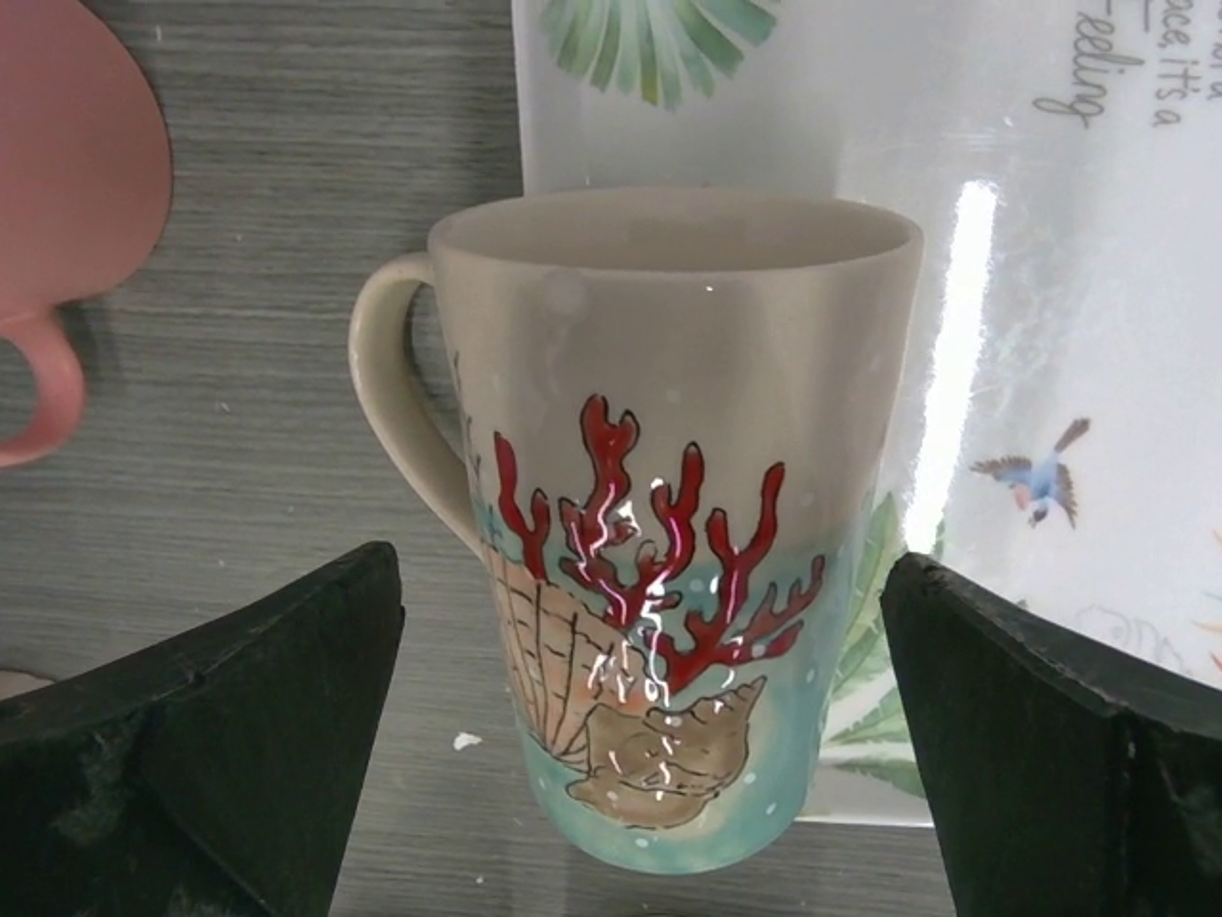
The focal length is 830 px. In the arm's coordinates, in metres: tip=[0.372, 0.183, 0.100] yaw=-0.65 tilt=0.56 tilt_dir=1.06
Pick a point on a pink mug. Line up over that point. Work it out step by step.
Pink mug: at (10, 128)
Where the gripper would land: (639, 568)
Offset right in the picture ≈ -0.137 m
Offset up in the picture ≈ 0.077 m
Picture right, in the arm's axes = (cos(yaw), sin(yaw)) = (cos(-0.65), sin(-0.65)) = (0.796, -0.605)
Picture up, in the arm's axes = (-sin(yaw), cos(yaw)) = (0.605, 0.796)
Move = offset right × picture right + offset up × picture up = -0.137 × (0.796, -0.605) + 0.077 × (0.605, 0.796) = (-0.062, 0.144) m
Target = tip + move = (0.372, 0.183) + (-0.062, 0.144) = (0.310, 0.327) m
Distance to move = √((-0.062)² + 0.144²) = 0.157 m
Lined up before the move (within 0.02 m)? 0.157 ≥ 0.02, so no
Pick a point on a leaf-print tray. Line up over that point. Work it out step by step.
Leaf-print tray: at (1180, 447)
Where the gripper would land: (639, 568)
Offset right in the picture ≈ 0.134 m
Offset up in the picture ≈ 0.002 m
Picture right, in the arm's axes = (cos(yaw), sin(yaw)) = (cos(-0.65), sin(-0.65)) = (0.796, -0.605)
Picture up, in the arm's axes = (-sin(yaw), cos(yaw)) = (0.605, 0.796)
Move = offset right × picture right + offset up × picture up = 0.134 × (0.796, -0.605) + 0.002 × (0.605, 0.796) = (0.108, -0.079) m
Target = tip + move = (0.372, 0.183) + (0.108, -0.079) = (0.480, 0.104) m
Distance to move = √(0.108² + (-0.079)²) = 0.134 m
Lined up before the move (within 0.02 m)? 0.134 ≥ 0.02, so no
